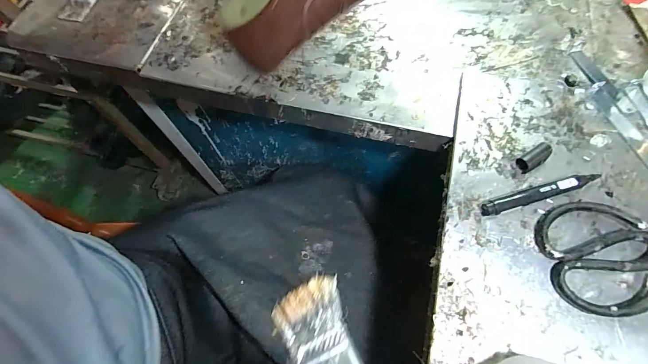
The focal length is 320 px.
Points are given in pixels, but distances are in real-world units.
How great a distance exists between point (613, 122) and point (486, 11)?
0.723 ft

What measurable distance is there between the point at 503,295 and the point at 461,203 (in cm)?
9.6

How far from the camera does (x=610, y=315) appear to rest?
0.29 metres

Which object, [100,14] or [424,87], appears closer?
[424,87]

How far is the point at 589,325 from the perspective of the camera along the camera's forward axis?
29.6 cm

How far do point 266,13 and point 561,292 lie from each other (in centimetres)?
40.0

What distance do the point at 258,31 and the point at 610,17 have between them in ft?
1.59

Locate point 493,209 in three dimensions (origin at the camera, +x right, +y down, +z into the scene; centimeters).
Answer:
(17.3, 2.8, 32.7)

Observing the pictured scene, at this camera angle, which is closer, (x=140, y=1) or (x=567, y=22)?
(x=567, y=22)

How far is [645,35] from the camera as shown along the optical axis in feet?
1.38

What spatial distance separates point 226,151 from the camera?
74.0 cm

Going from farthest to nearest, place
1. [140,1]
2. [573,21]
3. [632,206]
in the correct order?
[140,1] > [573,21] > [632,206]

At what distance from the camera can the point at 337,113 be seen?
1.322 ft

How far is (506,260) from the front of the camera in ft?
1.04

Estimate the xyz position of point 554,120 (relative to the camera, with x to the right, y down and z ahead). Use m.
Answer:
(0.268, -0.072, 0.375)

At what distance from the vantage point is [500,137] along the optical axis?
0.37 metres

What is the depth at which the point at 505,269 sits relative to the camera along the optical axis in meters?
0.32

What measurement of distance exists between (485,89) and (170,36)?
1.440ft

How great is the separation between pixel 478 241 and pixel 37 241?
37.9cm

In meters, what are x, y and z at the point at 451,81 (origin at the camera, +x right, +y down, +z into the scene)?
(0.164, -0.129, 0.414)

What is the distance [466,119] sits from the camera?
0.38 metres

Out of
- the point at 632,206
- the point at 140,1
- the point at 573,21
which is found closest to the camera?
the point at 632,206
